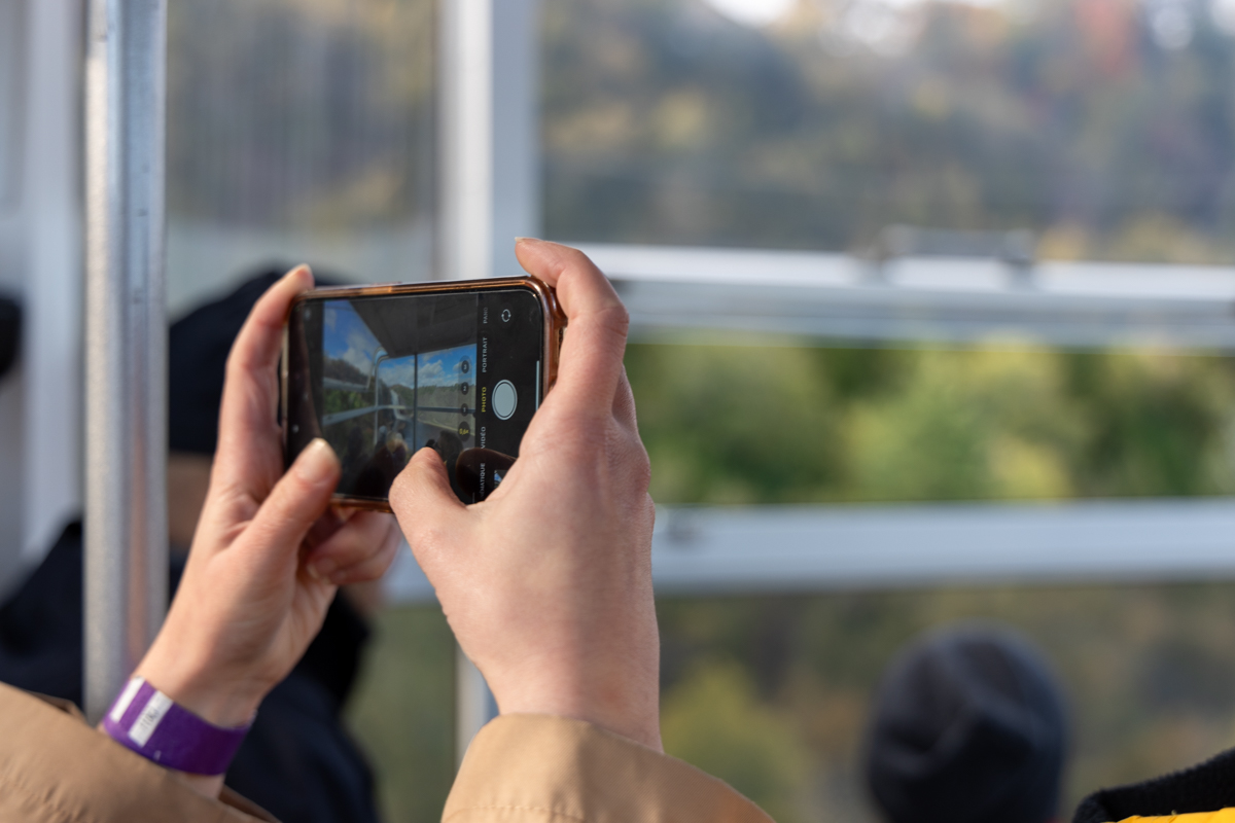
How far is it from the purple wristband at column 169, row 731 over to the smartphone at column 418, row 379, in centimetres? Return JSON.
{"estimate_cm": 23.1}
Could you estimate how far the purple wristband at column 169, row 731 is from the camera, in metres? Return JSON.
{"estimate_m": 0.747}
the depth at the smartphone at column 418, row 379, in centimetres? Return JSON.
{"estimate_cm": 71.1}
